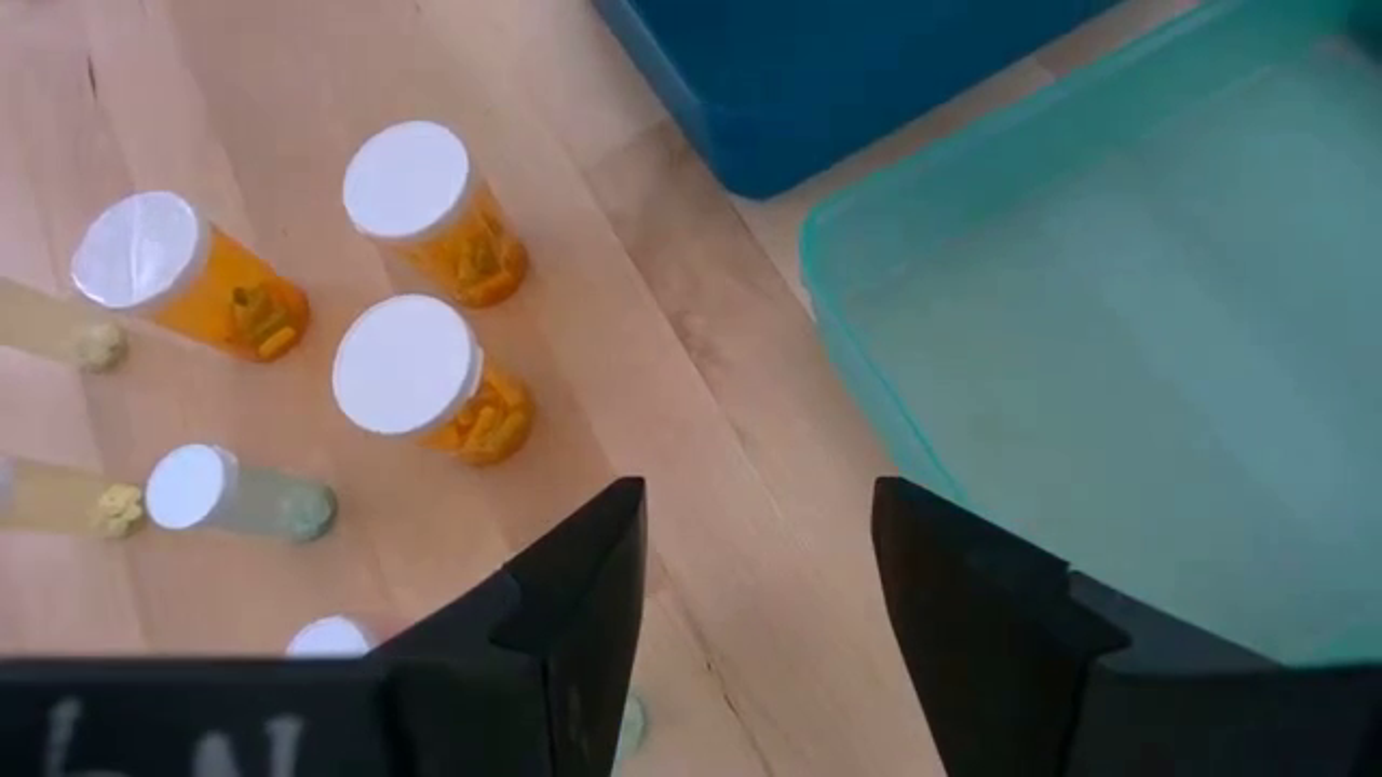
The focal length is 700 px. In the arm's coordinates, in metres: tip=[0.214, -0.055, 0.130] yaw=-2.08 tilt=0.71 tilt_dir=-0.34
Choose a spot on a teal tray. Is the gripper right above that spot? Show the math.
Teal tray: at (1095, 279)
Going straight down, the gripper lands at: (779, 577)
Error right in the picture: about 0.118 m
Error up in the picture: about 0.103 m
Picture right, in the arm's axes = (cos(yaw), sin(yaw)) = (cos(-2.08), sin(-2.08)) = (-0.487, -0.873)
Picture up, in the arm's axes = (-sin(yaw), cos(yaw)) = (0.873, -0.487)
Move = error right * picture right + error up * picture up = 0.118 * (-0.487, -0.873) + 0.103 * (0.873, -0.487) = (0.032, -0.153) m
Goal = tip + move = (0.214, -0.055) + (0.032, -0.153) = (0.246, -0.208) m
Distance to move = sqrt(0.032^2 + (-0.153)^2) = 0.156 m
Lined up (within 0.02 m)? 0.156 >= 0.02, so no
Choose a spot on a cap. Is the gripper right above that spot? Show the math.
Cap: at (411, 359)
Going straight down, the gripper lands at: (779, 577)
Error right in the picture: about -0.102 m
Error up in the picture: about 0.056 m
Picture right, in the arm's axes = (cos(yaw), sin(yaw)) = (cos(-2.08), sin(-2.08)) = (-0.487, -0.873)
Picture up, in the arm's axes = (-sin(yaw), cos(yaw)) = (0.873, -0.487)
Move = error right * picture right + error up * picture up = -0.102 * (-0.487, -0.873) + 0.056 * (0.873, -0.487) = (0.099, 0.062) m
Goal = tip + move = (0.214, -0.055) + (0.099, 0.062) = (0.313, 0.007) m
Distance to move = sqrt(0.099^2 + 0.062^2) = 0.117 m
Lined up (within 0.02 m)? 0.117 >= 0.02, so no
